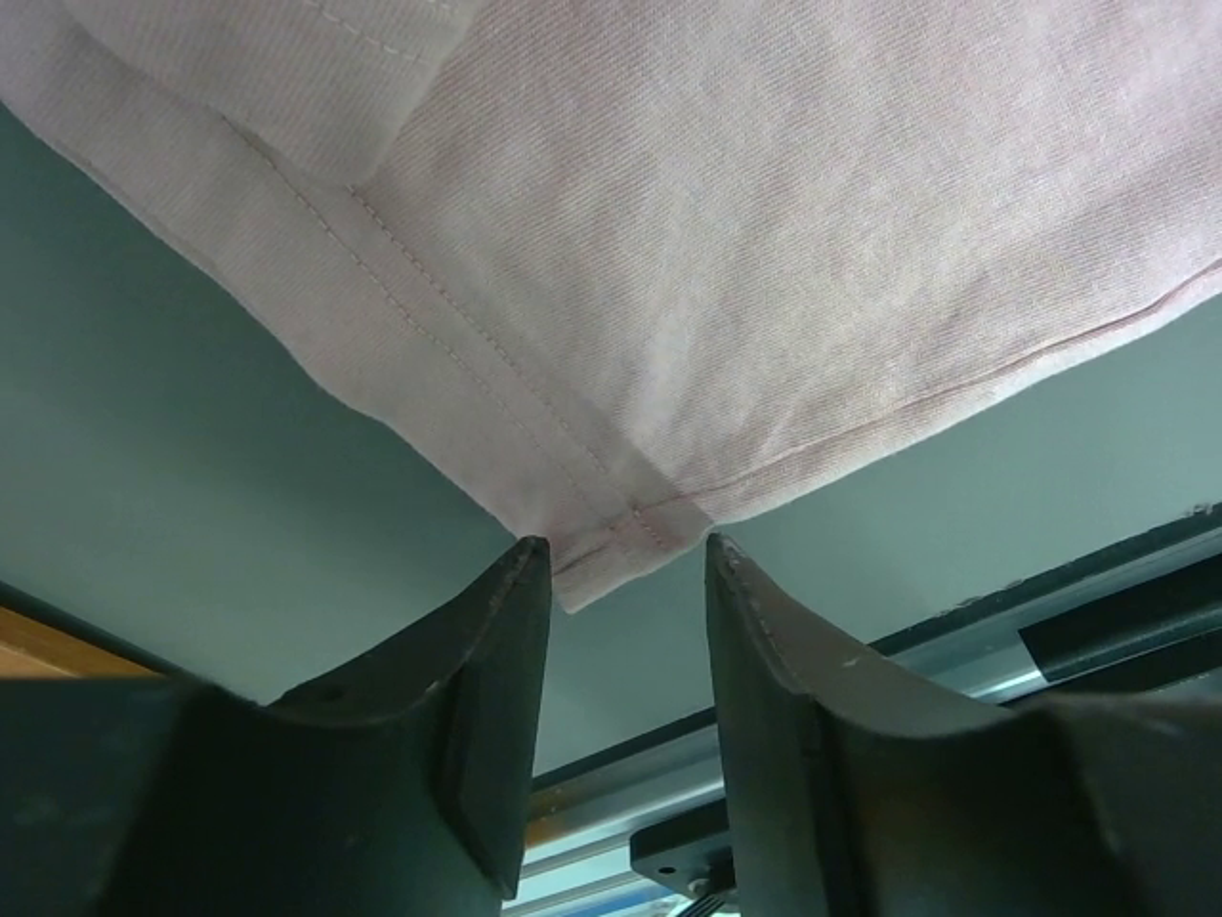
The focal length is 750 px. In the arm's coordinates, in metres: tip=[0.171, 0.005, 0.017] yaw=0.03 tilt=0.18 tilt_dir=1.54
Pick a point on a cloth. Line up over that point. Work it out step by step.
Cloth: at (659, 266)
Spot straight below the gripper: (625, 535)
Error right in the picture ≈ 0.006 m
Error up in the picture ≈ 0.059 m
Picture right, in the arm's axes = (cos(yaw), sin(yaw)) = (cos(0.03), sin(0.03)) = (1.000, 0.030)
Picture up, in the arm's axes = (-sin(yaw), cos(yaw)) = (-0.030, 1.000)
Move = error right × picture right + error up × picture up = 0.006 × (1.000, 0.030) + 0.059 × (-0.030, 1.000) = (0.004, 0.059) m
Target = tip + move = (0.171, 0.005) + (0.004, 0.059) = (0.175, 0.064) m
Length of the move = √(0.004² + 0.059²) = 0.059 m
Lined up before the move (within 0.02 m)? 0.059 ≥ 0.02, so no
